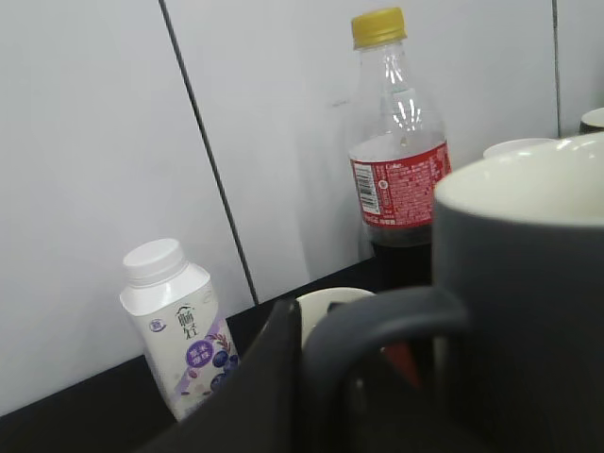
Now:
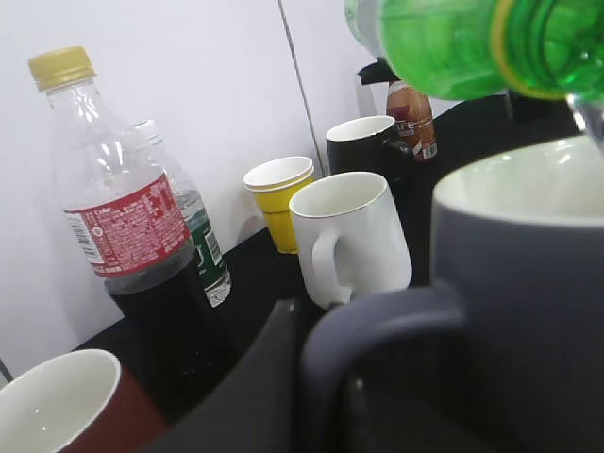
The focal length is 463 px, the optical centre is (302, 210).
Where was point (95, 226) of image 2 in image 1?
[382, 179]
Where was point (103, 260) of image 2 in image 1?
[380, 212]
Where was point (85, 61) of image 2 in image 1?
[400, 23]
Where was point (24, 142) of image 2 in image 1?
[299, 95]
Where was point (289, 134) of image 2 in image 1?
[532, 112]
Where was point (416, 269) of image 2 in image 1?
out of view
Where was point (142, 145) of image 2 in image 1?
[434, 107]
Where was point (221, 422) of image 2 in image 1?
on the gripper
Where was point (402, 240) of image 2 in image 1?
out of view
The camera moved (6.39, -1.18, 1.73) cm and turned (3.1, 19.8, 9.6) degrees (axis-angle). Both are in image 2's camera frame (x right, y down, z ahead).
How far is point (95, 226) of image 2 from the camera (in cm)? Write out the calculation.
Match in image 1: (382, 179)
Lens distortion: small
Without the rotation = (382, 179) rotated by (-3.1, -19.8, -9.6) degrees = (217, 205)
Disparity in x = 217 - 95 = 122 px
Pixels from centre = 217 - 302 = -85 px
Depth = (focal length * move right - pixels from centre * move ahead) / disparity = (463 * 6.39 - (-85) * 1.73) / 122 = (2958.57 - (-147.05)) / 122 = 3105.62 / 122 = 25.5 cm
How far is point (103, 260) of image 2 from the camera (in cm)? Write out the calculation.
Match in image 1: (380, 212)
Lens distortion: small
Without the rotation = (380, 212) rotated by (-3.1, -19.8, -9.6) degrees = (220, 238)
Disparity in x = 220 - 103 = 117 px
Pixels from centre = 220 - 302 = -82 px
Depth = (focal length * move right - pixels from centre * move ahead) / disparity = (463 * 6.39 - (-82) * 1.73) / 117 = (2958.57 - (-141.86)) / 117 = 3100.43 / 117 = 26.5 cm
